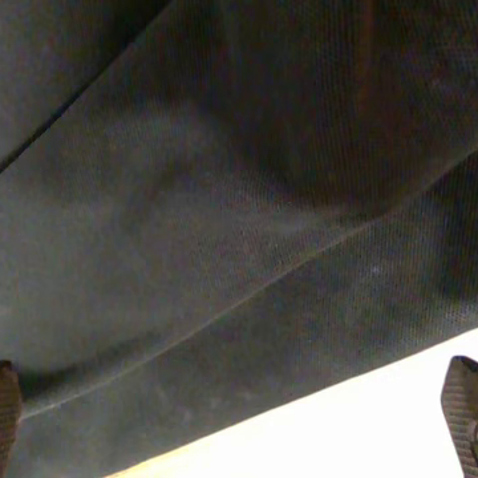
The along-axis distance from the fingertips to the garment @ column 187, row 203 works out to 2.3 inches.
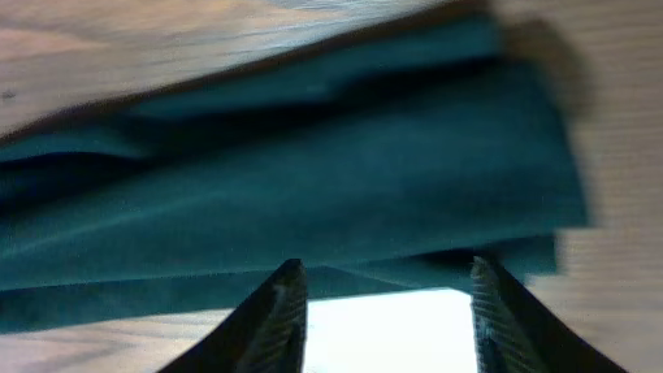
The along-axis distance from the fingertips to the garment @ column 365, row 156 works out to 3.2 inches.
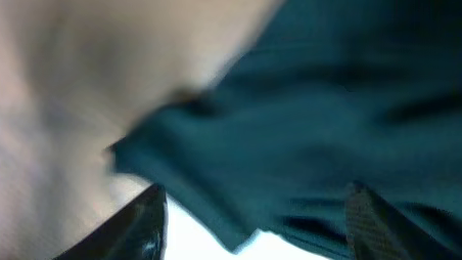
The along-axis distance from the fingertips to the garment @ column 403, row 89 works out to 4.2 inches.
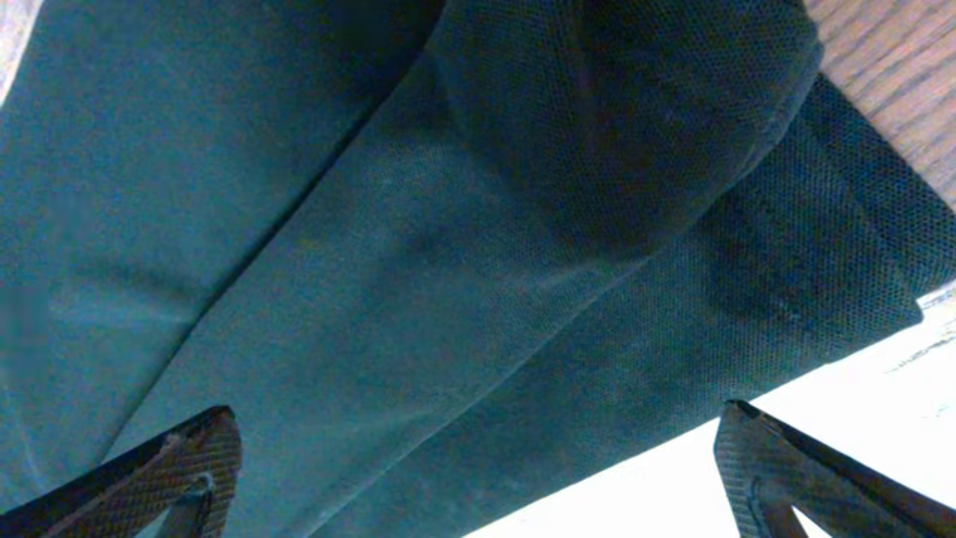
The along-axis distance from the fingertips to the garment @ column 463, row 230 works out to 2.3 inches.
